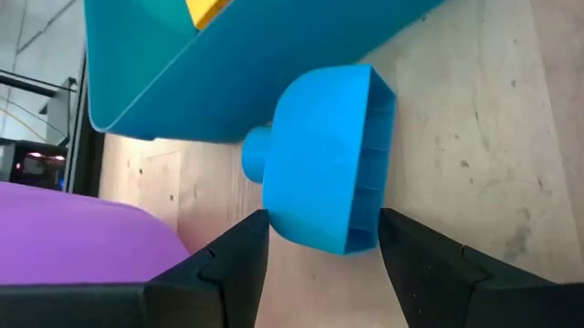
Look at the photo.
What's the distance between the light blue brick at (328, 157) and the spot at (380, 281)?
A: 21.7 cm
B: 43.7 cm
C: 5.3 cm
D: 10.7 cm
C
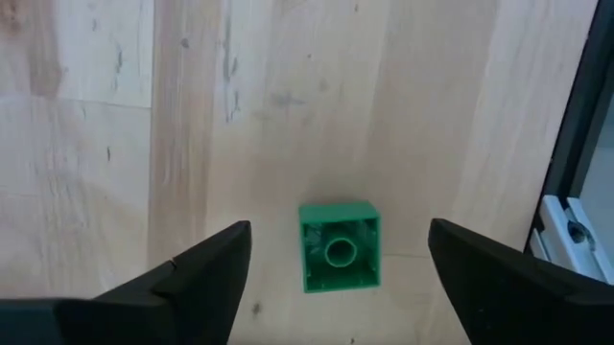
What's the distance between the spot at (72, 107) and the small green brick at (338, 246)?
A: 42.1 cm
B: 12.2 cm
C: 18.4 cm
D: 27.8 cm
B
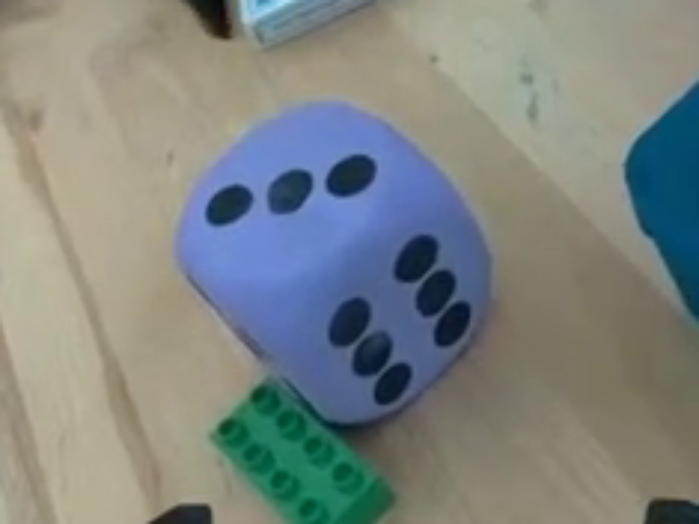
What's the distance between the die at (334, 266) and the spot at (575, 212)?
A: 11.5 cm
B: 43.1 cm
C: 83.5 cm
D: 22.3 cm
A
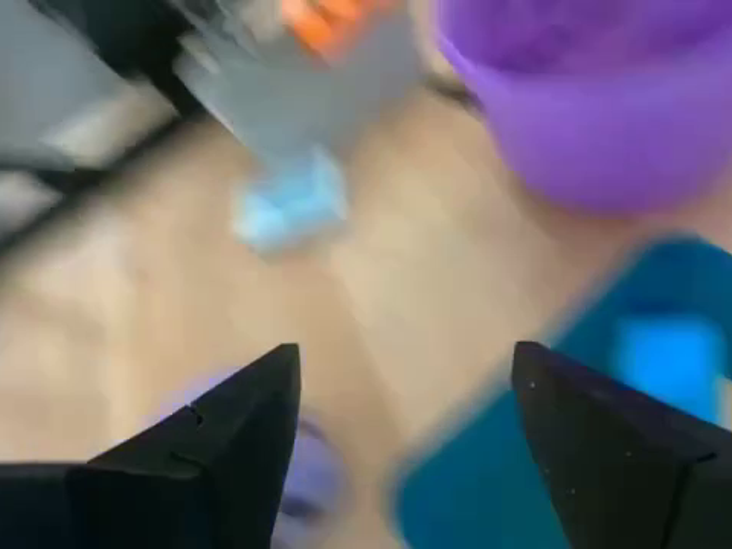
What's the distance between the purple bucket at (613, 92) and the spot at (574, 29)?
A: 8.5 cm
B: 4.7 cm
C: 15.5 cm
D: 2.6 cm
C
